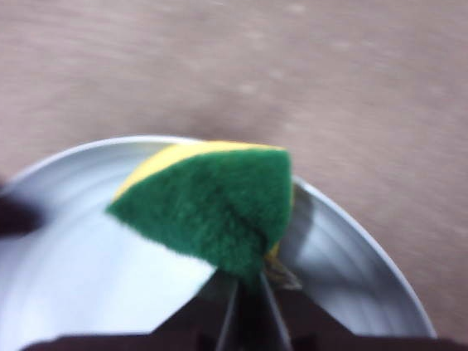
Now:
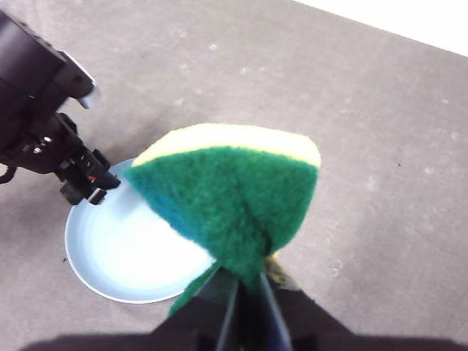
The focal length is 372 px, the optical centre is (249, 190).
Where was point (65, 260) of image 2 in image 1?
hidden
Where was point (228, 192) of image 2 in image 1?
moved
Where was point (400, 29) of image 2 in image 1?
out of view
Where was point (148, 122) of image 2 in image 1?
[210, 113]
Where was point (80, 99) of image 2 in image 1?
moved
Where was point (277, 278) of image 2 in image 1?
on the gripper
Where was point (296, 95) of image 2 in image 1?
[427, 83]
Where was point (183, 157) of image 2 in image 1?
moved
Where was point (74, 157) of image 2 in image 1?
moved
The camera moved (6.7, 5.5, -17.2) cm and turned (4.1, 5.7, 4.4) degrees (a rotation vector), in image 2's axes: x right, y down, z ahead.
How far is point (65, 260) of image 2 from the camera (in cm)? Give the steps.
In image 1: hidden, so can't triangulate
Depth ≈ 45.5 cm
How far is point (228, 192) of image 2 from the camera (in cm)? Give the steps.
In image 1: it moved, so can't triangulate
Depth ≈ 11.1 cm
